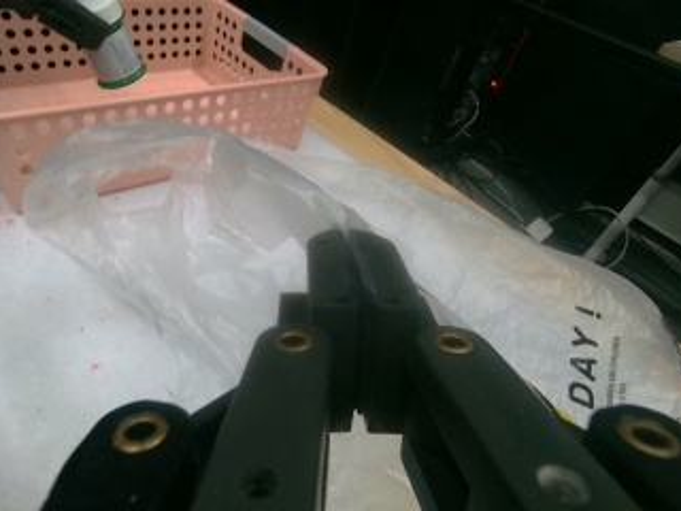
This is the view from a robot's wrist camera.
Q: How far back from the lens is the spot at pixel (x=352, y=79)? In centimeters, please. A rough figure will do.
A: 146
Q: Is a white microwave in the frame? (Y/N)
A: N
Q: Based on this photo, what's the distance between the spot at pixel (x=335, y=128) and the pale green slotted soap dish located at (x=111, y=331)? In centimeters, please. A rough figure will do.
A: not in this picture
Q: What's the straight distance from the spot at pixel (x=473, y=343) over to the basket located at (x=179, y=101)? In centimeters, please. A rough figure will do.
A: 33
